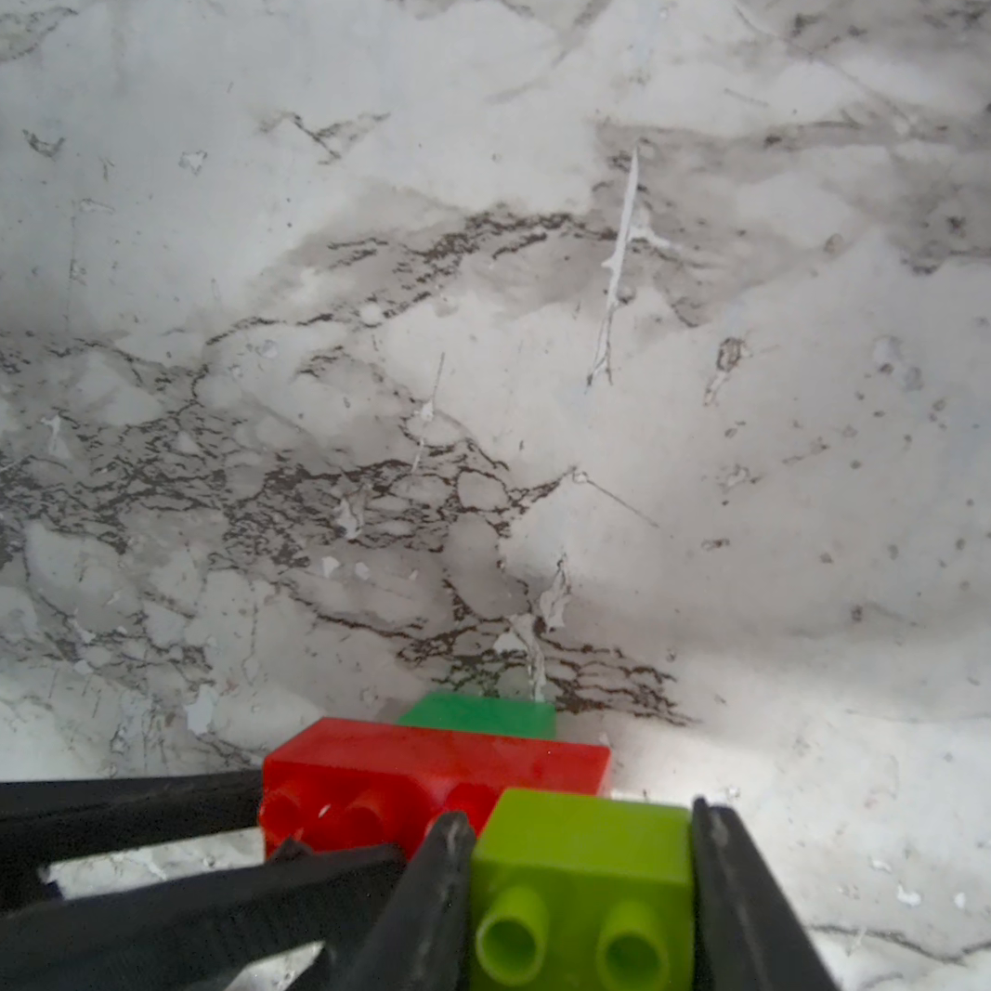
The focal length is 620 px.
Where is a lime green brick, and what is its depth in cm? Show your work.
Pixel: (579, 864)
Edge pixels: (473, 922), (692, 925)
Apparent size = √((692 - 473)² + (925 - 922)²) = 219 px
Real size ≈ 2.6 cm
Depth = focal length · real size / apparent size = 620 · 2.6 / 219 = 7.4 cm
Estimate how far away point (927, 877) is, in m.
0.129
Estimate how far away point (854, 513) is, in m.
0.129
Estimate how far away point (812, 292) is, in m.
0.129
